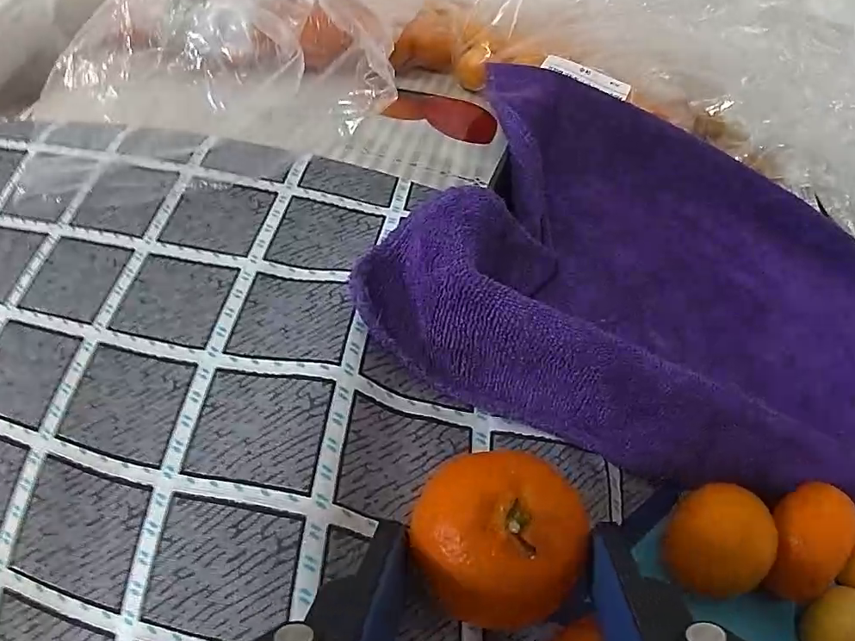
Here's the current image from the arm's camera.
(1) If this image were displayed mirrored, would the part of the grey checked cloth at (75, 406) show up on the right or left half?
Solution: right
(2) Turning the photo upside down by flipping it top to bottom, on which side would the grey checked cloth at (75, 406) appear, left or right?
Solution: left
